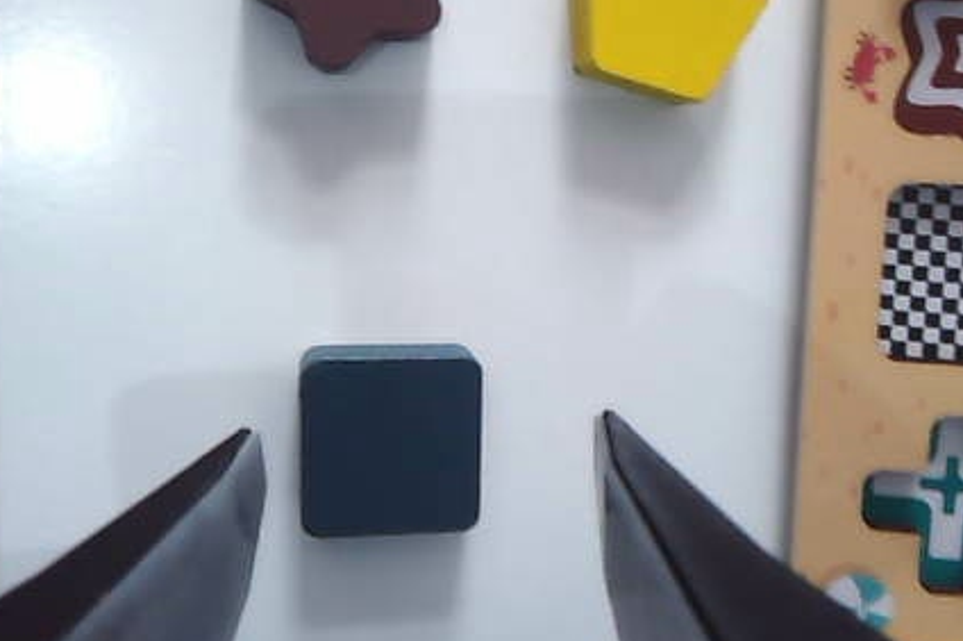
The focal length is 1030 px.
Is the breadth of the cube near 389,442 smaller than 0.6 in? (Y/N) N.
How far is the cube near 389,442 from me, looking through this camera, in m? 0.19 m.
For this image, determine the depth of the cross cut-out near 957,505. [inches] 9 in.
